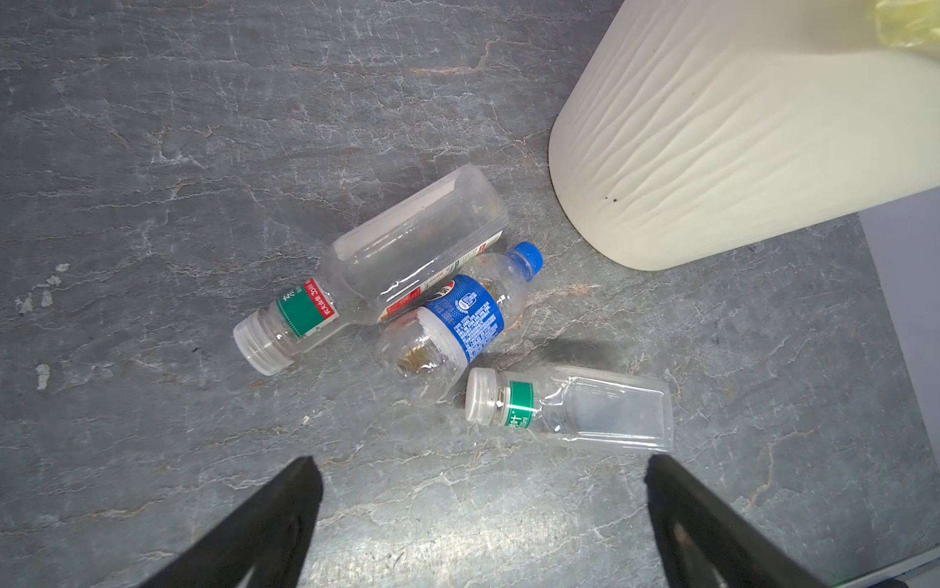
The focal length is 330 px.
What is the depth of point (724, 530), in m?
0.065
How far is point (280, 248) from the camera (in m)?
0.272
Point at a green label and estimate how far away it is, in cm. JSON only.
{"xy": [520, 407], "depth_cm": 25.3}
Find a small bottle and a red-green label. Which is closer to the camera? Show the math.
Small bottle: at (579, 407), depth ~ 25.7 cm
Red-green label: at (308, 311), depth ~ 22.2 cm
Depths: 22.2 < 25.7
Closer to the camera: red-green label
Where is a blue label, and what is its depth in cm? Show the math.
Pixel: (461, 305)
Edge pixels: (446, 285), (490, 342)
Size in the image = sqrt((490 - 446)**2 + (342 - 285)**2) = 72 px
True size ~ 5.2 cm
Distance from the camera = focal length * true size / size in the image = 330 * 5.2 / 72 = 23.8 cm
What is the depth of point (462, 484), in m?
0.270
